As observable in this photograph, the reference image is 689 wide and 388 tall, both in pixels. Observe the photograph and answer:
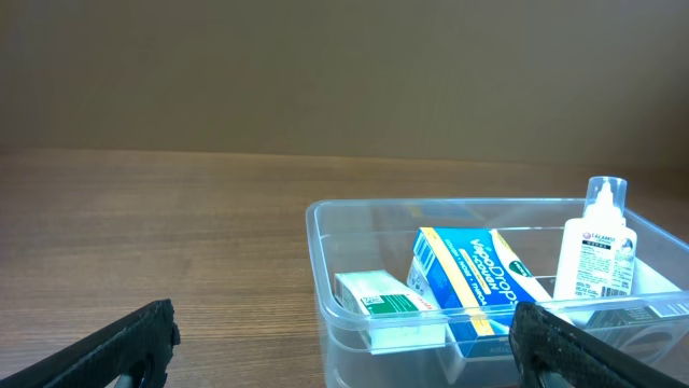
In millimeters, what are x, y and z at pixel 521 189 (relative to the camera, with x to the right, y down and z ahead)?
(294, -9, 584)

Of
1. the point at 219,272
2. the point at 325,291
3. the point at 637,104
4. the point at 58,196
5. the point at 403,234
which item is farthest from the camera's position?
the point at 637,104

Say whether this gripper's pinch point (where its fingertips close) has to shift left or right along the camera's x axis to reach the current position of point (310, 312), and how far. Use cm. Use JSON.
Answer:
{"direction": "left", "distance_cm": 3.1}

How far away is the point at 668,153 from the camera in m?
0.72

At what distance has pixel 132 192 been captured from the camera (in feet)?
1.55

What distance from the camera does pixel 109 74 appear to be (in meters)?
0.53

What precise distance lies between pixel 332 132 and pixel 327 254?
33.5cm

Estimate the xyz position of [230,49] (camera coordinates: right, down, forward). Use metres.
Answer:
(-0.174, -0.220, 0.526)

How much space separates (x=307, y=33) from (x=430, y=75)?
0.21 metres

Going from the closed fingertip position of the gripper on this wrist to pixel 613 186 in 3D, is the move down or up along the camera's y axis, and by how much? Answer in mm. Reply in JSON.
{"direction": "up", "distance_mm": 41}

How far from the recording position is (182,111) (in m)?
0.57

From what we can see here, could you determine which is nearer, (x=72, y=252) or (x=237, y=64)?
(x=72, y=252)

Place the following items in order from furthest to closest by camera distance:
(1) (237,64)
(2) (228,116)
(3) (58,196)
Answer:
1. (2) (228,116)
2. (1) (237,64)
3. (3) (58,196)

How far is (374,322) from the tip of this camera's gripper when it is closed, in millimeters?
111

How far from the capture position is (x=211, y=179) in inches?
20.65

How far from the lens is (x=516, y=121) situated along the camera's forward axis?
0.64 m

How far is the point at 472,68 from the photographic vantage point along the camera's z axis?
1.910 feet

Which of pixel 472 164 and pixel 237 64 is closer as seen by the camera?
pixel 237 64

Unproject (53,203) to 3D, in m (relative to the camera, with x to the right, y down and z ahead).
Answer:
(-0.370, 0.011, 0.437)

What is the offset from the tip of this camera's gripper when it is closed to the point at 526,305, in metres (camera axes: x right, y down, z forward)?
(0.047, -0.005, -0.007)

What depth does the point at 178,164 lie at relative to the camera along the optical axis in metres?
0.56

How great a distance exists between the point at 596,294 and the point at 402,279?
169 millimetres

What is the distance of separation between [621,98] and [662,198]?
0.19 metres

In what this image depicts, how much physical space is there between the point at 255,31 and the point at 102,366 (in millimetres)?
534

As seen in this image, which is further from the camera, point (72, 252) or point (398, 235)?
point (72, 252)

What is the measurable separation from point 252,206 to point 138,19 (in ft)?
1.04

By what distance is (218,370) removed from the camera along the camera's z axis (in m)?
0.26
